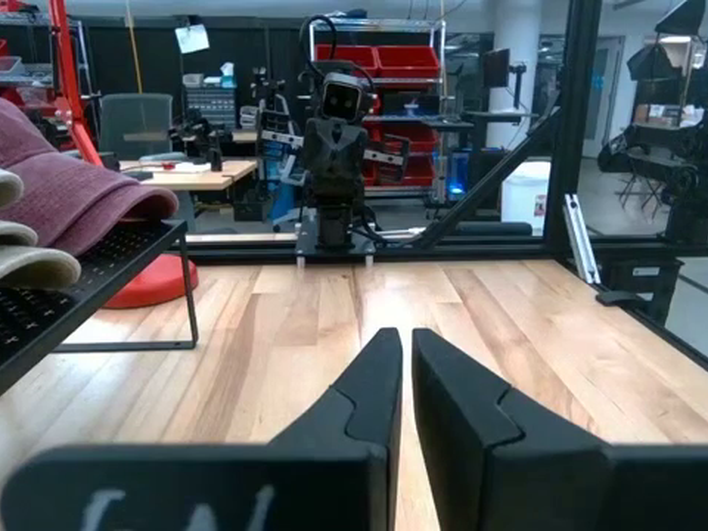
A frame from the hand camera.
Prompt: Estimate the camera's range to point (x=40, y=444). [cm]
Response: 36.7 centimeters

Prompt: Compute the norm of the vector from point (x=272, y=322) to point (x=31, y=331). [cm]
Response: 33.1 centimeters

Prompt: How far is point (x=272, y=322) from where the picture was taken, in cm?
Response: 56.7 centimeters

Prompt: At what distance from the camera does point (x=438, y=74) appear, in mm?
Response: 4046 millimeters

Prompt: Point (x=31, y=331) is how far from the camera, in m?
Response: 0.245 meters

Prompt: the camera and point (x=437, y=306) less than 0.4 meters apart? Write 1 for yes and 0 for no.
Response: 0

